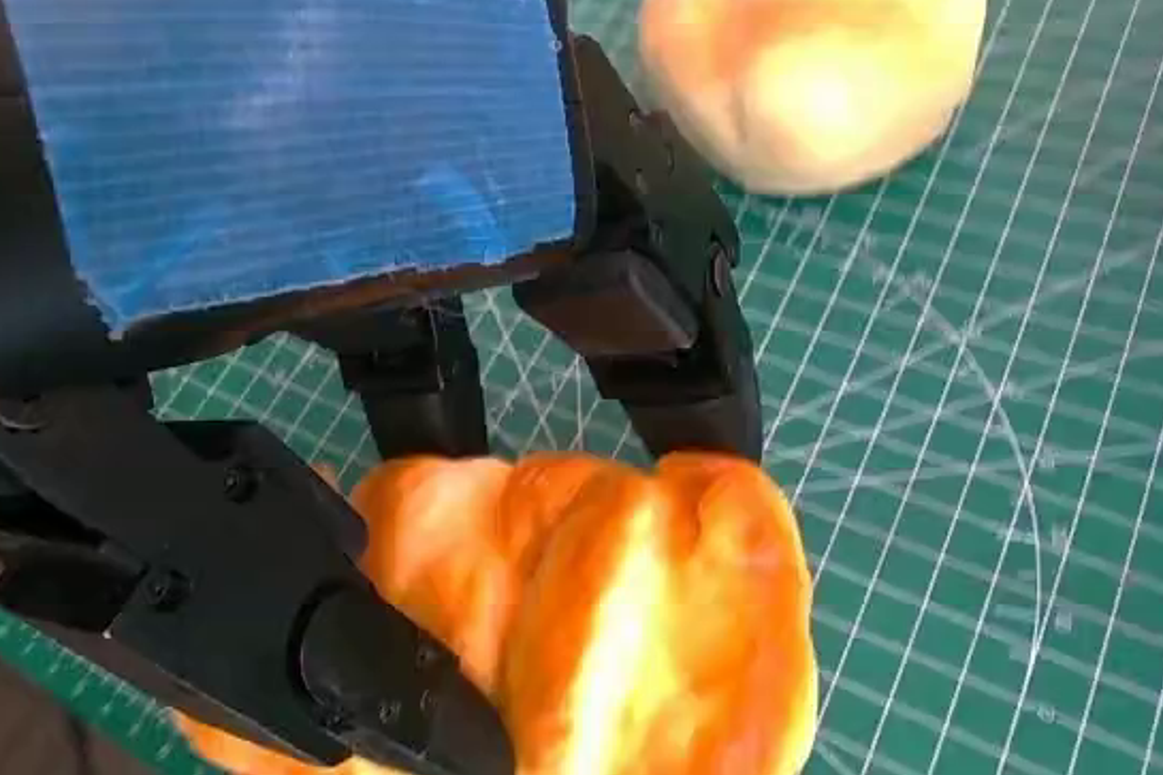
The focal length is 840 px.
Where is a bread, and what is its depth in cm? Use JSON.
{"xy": [809, 26], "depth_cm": 17.2}
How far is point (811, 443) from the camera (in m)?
0.173
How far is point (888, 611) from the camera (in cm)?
15.4
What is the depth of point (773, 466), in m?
0.172
